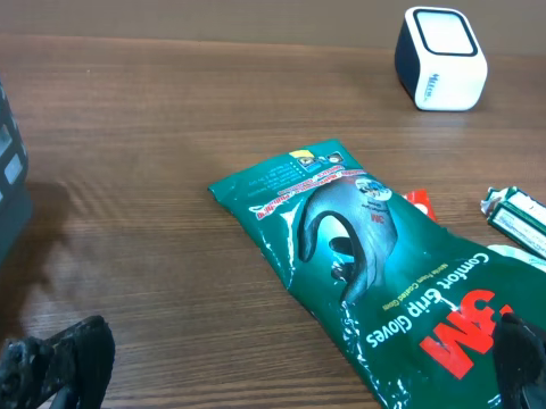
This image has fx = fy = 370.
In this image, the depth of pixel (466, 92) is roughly 0.439 meters.
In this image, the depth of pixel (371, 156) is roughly 0.384 meters.
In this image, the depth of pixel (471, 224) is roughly 0.317 meters.
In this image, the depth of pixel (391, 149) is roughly 0.394 meters.
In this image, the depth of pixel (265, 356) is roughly 0.233 meters.
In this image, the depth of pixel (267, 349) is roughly 0.236 meters.
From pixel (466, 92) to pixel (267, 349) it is 0.394 meters.
